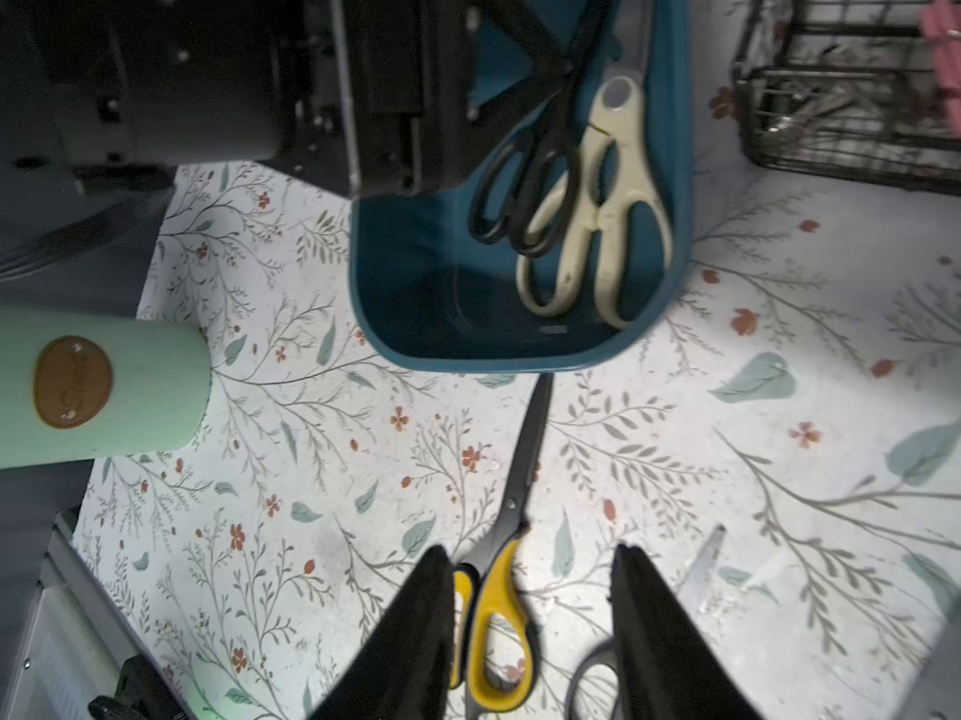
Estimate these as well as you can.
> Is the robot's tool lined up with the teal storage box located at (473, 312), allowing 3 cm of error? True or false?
false
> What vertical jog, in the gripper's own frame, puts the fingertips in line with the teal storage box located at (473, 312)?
down 2.7 cm
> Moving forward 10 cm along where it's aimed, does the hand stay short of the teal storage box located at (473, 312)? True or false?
true
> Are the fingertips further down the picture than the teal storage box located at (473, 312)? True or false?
true
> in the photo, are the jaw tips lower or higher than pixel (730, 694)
higher
